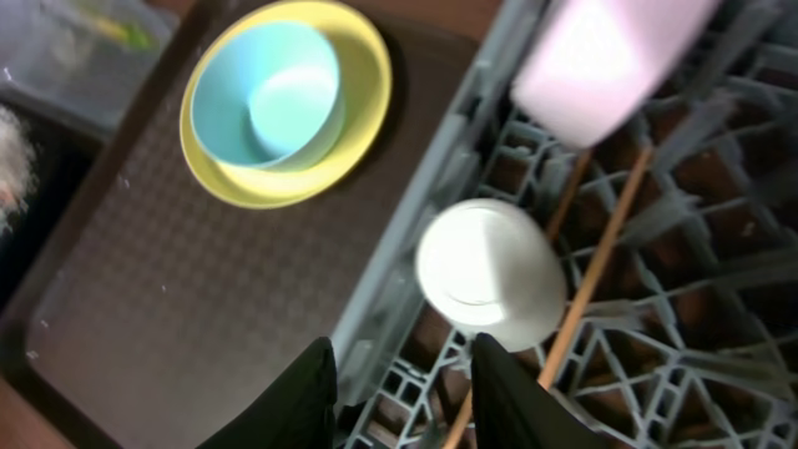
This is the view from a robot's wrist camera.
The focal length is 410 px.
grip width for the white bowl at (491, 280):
7.7 centimeters.
